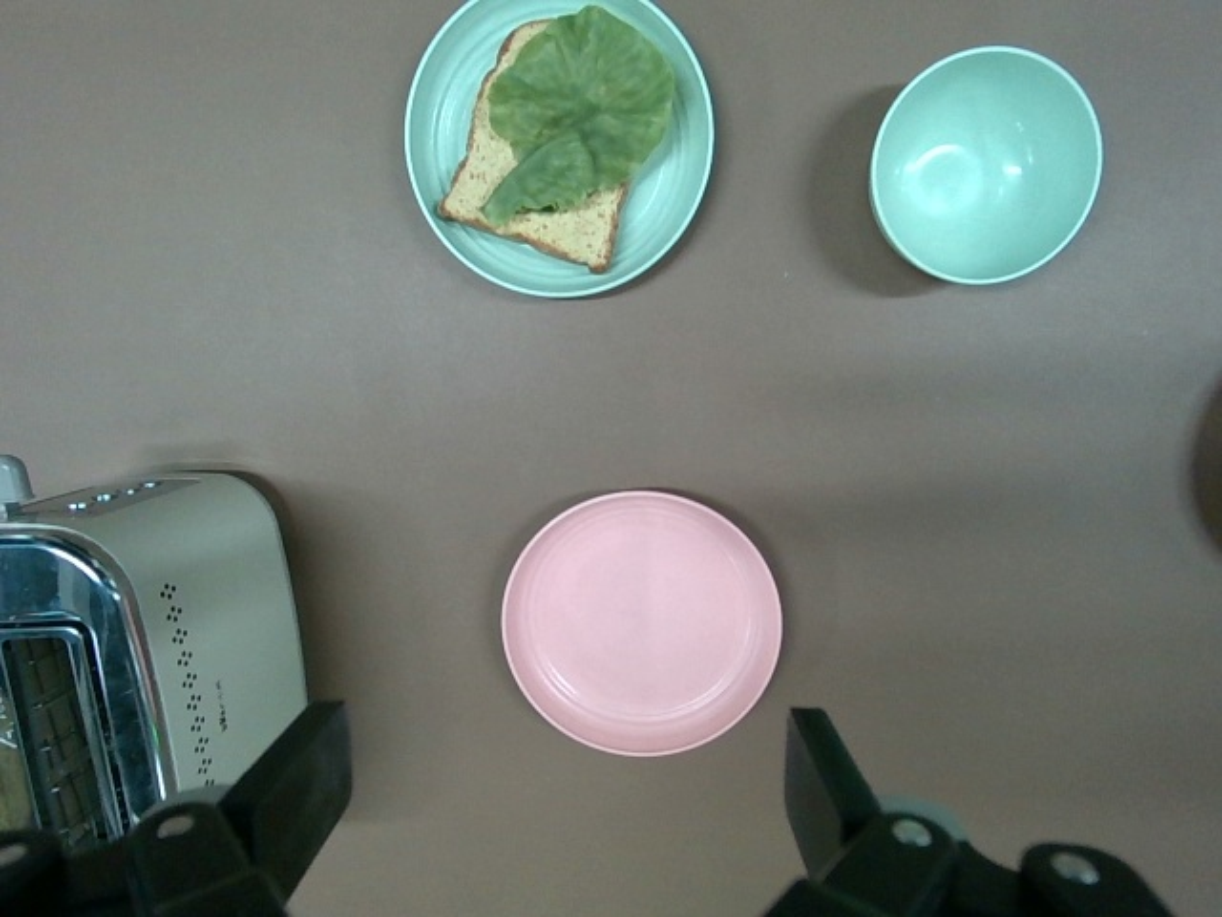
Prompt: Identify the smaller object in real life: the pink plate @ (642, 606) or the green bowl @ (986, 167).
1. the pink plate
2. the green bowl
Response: 2

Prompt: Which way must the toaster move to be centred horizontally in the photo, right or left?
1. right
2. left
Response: 1

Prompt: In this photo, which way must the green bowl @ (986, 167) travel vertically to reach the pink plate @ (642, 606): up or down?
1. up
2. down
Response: 2

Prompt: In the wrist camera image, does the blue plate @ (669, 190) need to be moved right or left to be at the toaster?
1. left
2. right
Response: 1

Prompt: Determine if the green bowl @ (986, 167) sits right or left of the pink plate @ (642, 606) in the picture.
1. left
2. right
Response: 2

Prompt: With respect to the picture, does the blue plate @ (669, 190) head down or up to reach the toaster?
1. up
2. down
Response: 2

